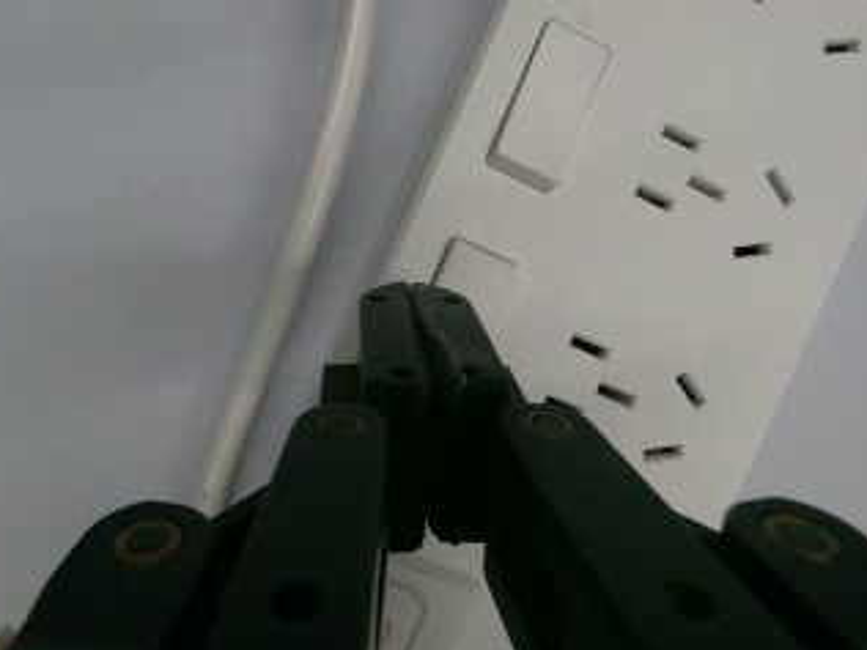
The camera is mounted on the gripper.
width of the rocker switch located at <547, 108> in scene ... 1.3 centimeters
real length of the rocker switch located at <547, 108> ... 3.0 centimeters
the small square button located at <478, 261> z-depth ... 11.1 centimeters
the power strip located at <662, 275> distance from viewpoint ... 11.6 centimeters
